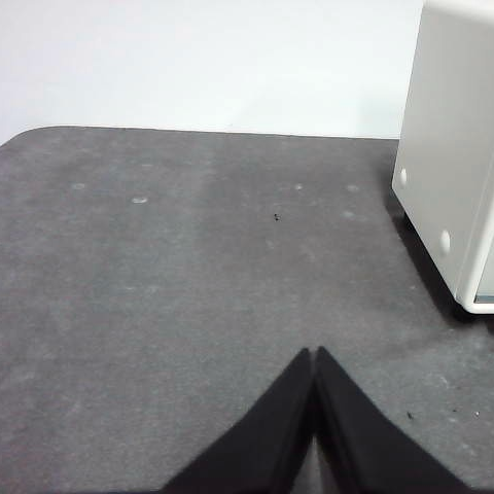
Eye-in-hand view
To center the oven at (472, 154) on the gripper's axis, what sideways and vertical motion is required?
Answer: 101 mm right / 21 mm up.
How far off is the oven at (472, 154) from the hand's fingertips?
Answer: Approximately 223 mm.
